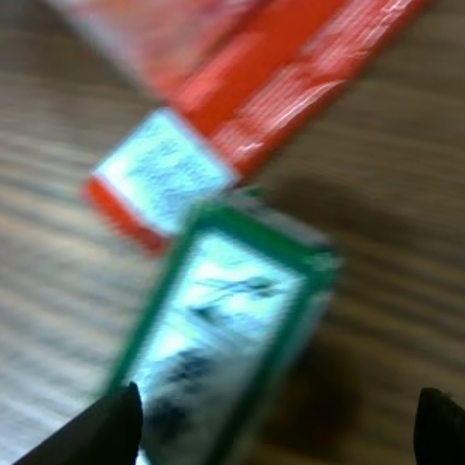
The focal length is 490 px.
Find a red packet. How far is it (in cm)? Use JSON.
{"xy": [300, 47], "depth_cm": 12.2}
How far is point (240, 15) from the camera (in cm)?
11.9
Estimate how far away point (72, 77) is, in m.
0.143
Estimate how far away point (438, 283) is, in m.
0.118
